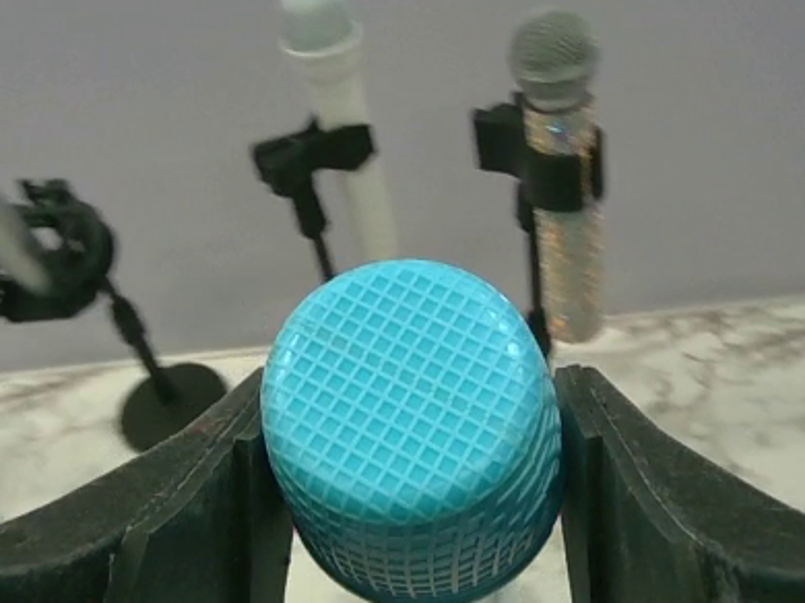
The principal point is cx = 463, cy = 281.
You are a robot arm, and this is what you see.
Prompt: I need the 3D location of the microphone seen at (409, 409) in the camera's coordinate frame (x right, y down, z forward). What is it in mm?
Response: (-7, 17, 109)

